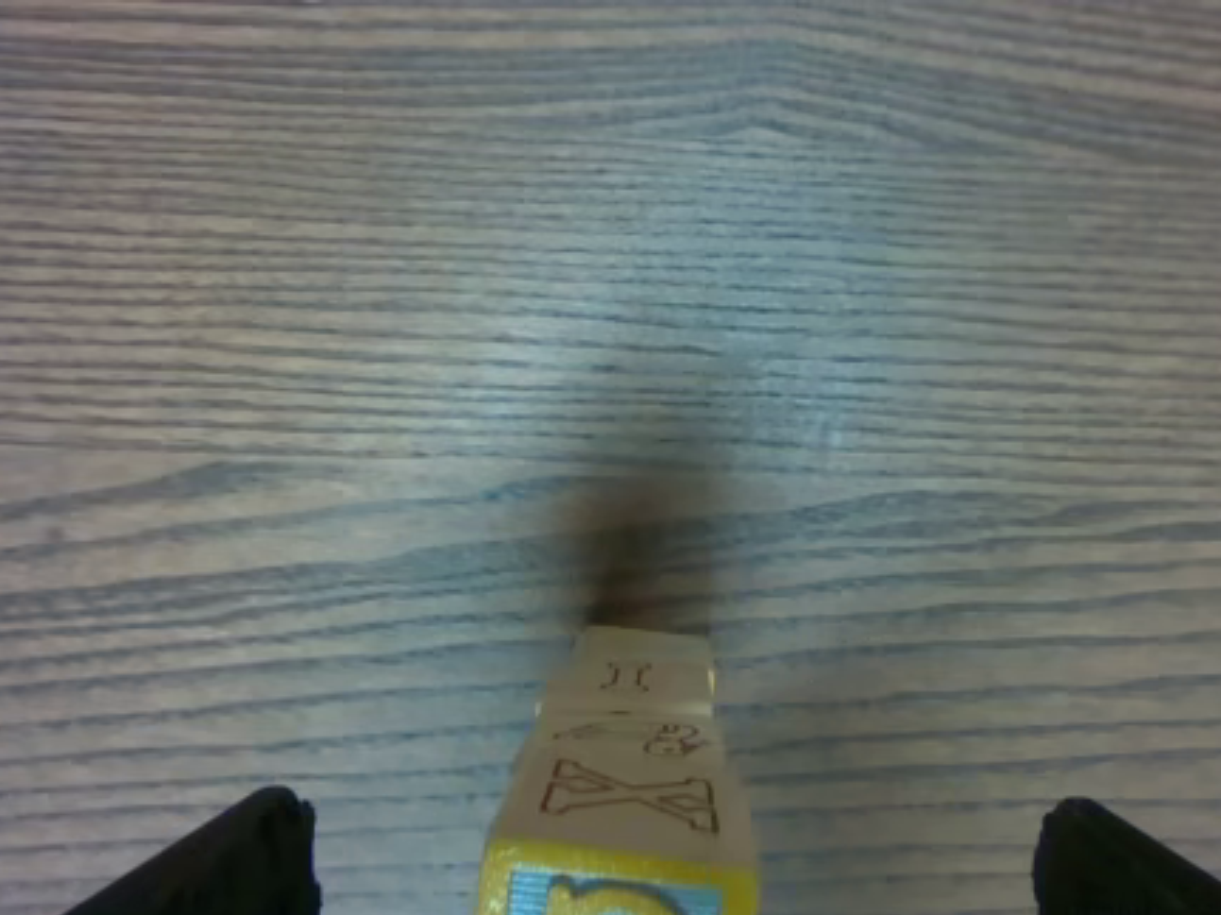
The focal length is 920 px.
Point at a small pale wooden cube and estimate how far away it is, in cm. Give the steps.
Pixel: (621, 890)
Opposite edges: (498, 819), (752, 842)
Size in the image = sqrt((752 - 498)^2 + (842 - 819)^2) = 255 px
Physical size ≈ 2.8 cm
Depth = focal length * physical size / size in the image = 920 * 2.8 / 255 = 10.1 cm
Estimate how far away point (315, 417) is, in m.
0.211
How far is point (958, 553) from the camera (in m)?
0.218
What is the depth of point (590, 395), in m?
0.213
